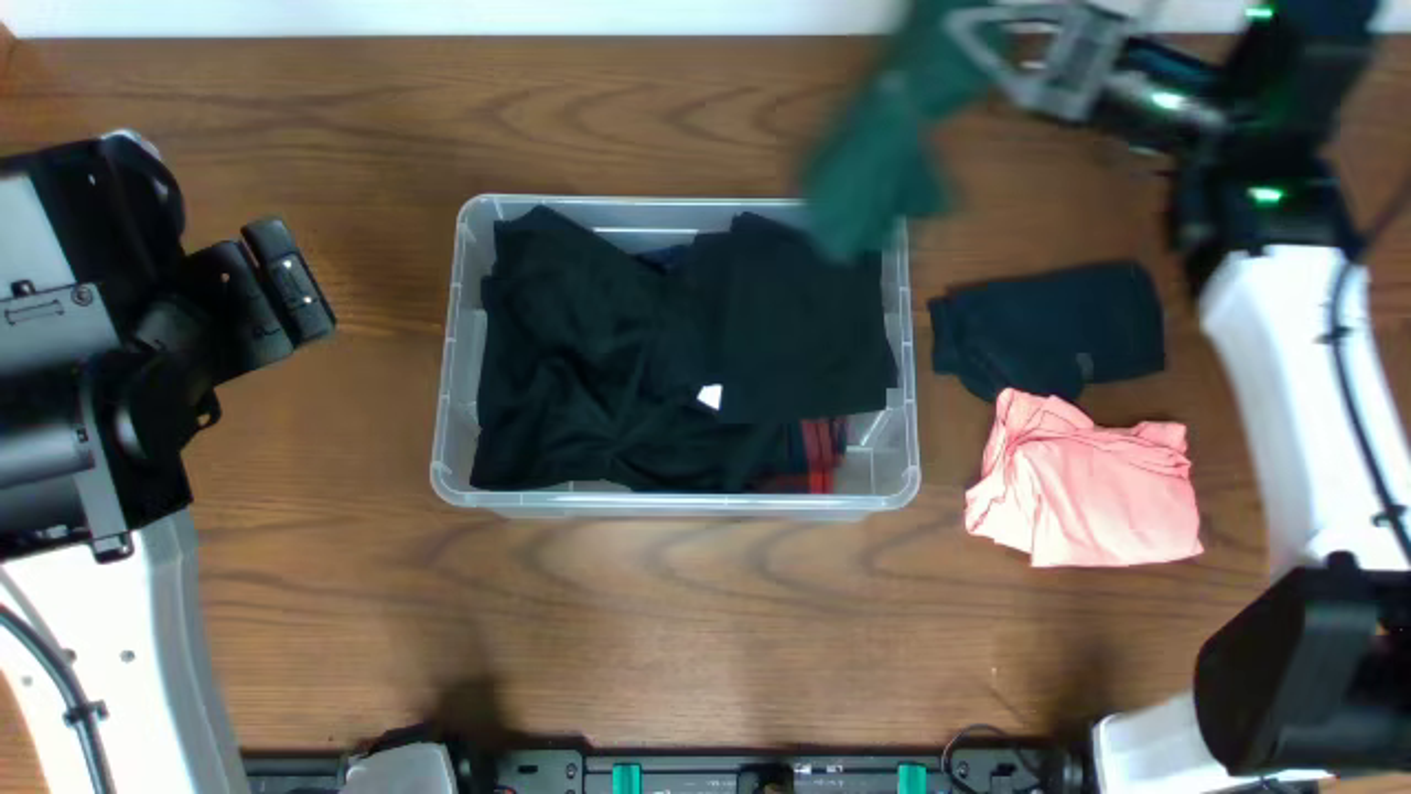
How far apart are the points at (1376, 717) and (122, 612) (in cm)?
51.0
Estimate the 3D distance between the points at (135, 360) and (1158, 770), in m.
0.577
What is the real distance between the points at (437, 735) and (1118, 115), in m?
0.596
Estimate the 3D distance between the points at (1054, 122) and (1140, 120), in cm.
5.2
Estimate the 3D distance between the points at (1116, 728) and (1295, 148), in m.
0.370
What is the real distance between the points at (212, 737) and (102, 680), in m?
0.050
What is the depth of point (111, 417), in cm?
34.3
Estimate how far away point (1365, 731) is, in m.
0.443
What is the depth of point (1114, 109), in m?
0.584
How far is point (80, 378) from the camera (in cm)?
34.1
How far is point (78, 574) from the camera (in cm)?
33.9
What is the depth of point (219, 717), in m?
0.387
